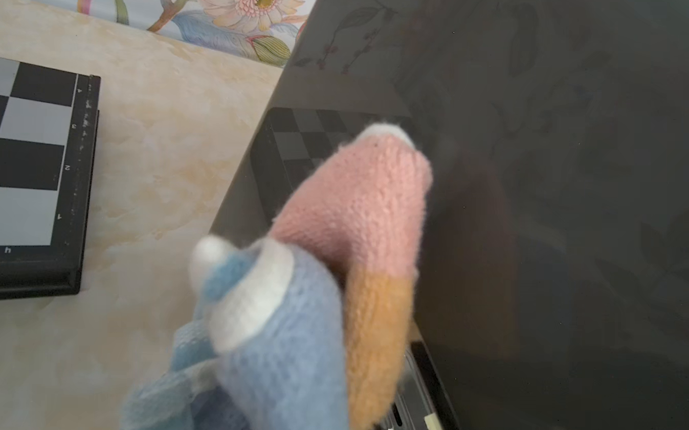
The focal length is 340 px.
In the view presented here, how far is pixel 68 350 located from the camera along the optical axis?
0.201m

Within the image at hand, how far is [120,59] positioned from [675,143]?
1.354 ft

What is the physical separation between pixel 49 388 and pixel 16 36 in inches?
11.35

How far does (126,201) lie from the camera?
0.261 metres

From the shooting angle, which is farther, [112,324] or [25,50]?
[25,50]

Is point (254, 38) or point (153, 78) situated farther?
point (254, 38)

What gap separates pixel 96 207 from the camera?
0.812 ft

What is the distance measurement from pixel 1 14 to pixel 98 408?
0.336 m

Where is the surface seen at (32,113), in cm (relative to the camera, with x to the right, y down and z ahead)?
(-21.7, -6.6, 21.7)

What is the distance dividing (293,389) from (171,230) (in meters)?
0.253

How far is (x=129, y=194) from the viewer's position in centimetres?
26.5

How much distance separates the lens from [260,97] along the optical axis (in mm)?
409

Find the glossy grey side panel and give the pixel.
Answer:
(576, 206)

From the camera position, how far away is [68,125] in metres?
0.227

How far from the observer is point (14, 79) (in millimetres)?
221

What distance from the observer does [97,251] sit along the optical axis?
0.769ft

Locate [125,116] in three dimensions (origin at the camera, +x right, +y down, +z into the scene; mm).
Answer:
(-204, -86, 298)

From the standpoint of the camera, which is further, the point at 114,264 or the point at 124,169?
the point at 124,169
